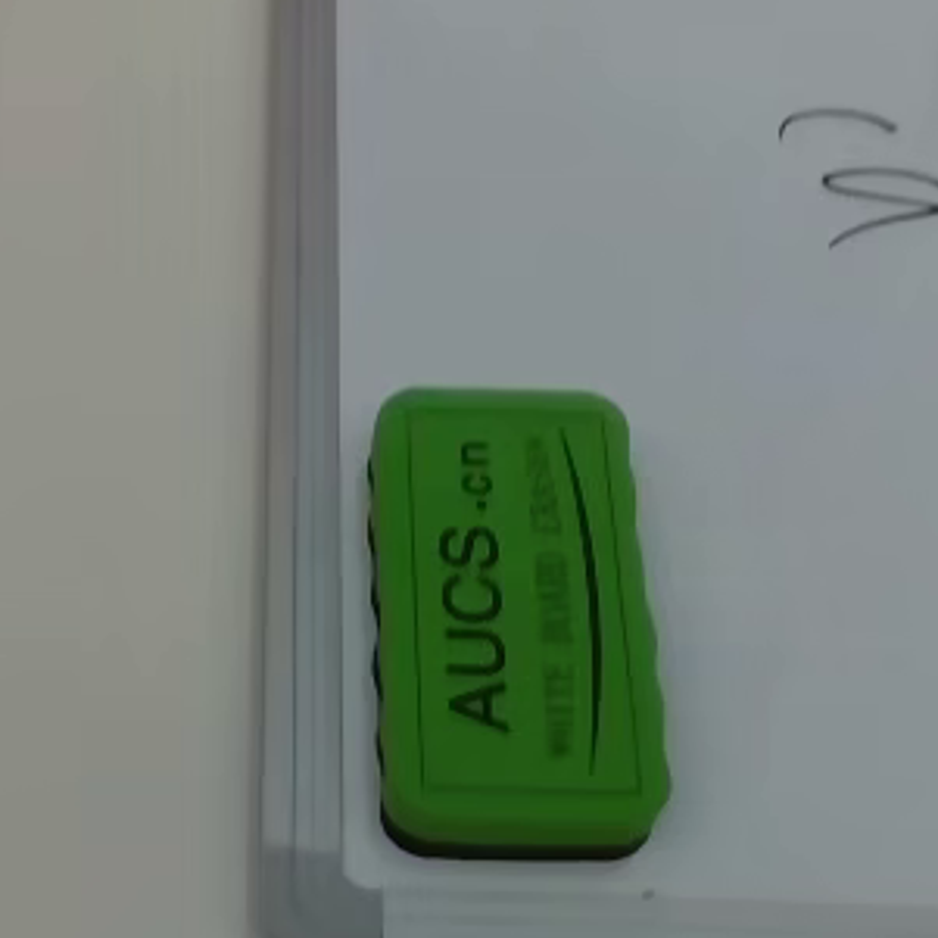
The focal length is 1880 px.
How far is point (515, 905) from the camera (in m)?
0.393
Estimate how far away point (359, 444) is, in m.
0.461
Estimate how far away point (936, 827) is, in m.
0.416
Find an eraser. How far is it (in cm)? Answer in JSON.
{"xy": [509, 627], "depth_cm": 40.1}
